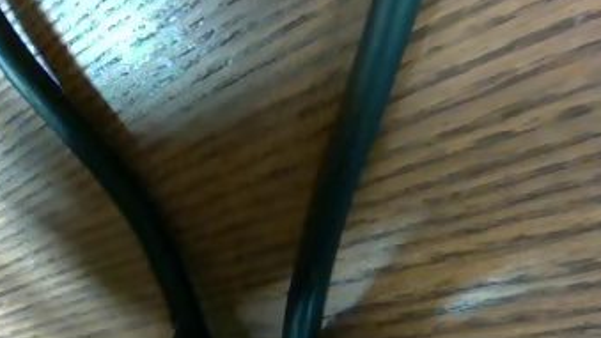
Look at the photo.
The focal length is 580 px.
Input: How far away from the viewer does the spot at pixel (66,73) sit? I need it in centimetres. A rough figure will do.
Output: I'd estimate 10 centimetres.
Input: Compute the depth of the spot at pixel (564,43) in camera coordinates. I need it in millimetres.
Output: Roughly 66 millimetres from the viewpoint.
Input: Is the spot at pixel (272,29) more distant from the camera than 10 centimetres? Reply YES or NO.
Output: NO
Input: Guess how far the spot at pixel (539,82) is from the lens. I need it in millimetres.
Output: That's 68 millimetres.
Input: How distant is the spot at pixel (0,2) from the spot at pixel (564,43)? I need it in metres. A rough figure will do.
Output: About 0.09 metres, straight-line.
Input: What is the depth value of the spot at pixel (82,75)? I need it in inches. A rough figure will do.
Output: About 4 inches from the camera.
